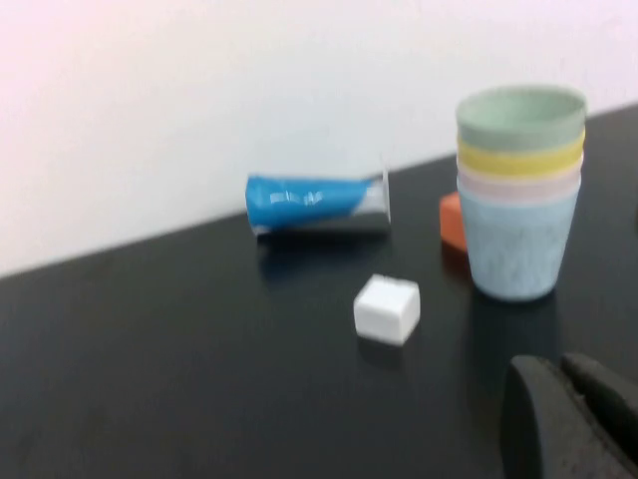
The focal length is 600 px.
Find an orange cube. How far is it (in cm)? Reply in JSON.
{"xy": [451, 219], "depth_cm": 51.5}
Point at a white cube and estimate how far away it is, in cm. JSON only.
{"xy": [389, 301], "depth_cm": 41.8}
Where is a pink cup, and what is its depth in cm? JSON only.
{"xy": [550, 187], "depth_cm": 37.7}
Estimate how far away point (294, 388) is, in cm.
39.3
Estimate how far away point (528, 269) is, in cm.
42.0
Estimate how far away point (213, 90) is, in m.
0.586
